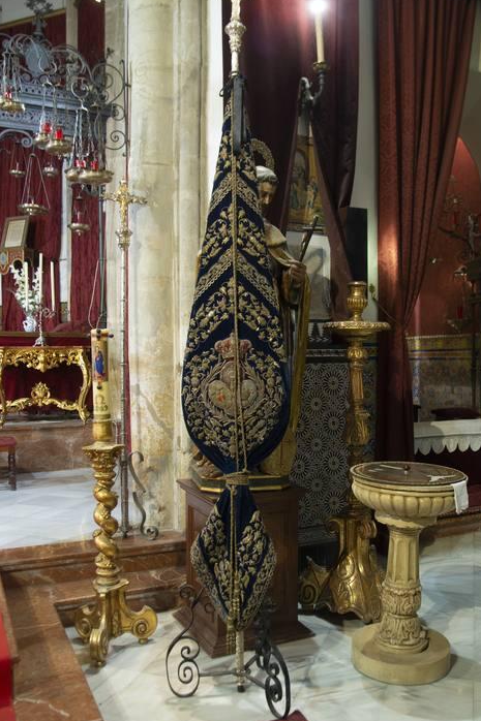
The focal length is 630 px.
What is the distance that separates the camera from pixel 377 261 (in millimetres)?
4623

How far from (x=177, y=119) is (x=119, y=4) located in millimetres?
3182

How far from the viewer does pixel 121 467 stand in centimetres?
373

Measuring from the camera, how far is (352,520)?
337 centimetres

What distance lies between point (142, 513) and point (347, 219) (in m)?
2.37

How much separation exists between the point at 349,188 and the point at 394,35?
4.50 feet

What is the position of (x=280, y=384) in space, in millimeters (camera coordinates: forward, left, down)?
(2449, -157, 95)

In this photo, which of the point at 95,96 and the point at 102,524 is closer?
the point at 102,524

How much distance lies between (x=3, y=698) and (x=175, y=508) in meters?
1.76

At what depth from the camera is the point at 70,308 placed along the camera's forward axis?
862 cm

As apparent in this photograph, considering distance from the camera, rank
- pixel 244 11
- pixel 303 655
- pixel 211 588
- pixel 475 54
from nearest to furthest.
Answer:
1. pixel 211 588
2. pixel 303 655
3. pixel 244 11
4. pixel 475 54

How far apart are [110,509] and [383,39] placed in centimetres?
384

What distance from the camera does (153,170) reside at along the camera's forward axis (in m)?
3.94

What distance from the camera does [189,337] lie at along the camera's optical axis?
2.55 metres

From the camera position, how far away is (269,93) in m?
3.87

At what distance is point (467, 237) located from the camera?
22.6 feet

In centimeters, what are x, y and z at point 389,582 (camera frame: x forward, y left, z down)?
(284, -67, 100)

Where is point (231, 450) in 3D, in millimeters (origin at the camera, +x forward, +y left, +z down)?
(2413, 36, 347)

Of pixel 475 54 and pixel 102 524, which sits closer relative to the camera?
pixel 102 524

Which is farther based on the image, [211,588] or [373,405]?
[373,405]

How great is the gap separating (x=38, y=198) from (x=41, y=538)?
22.4 ft

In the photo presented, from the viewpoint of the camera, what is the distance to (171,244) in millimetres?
3985

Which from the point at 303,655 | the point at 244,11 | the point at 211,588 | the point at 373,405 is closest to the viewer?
the point at 211,588
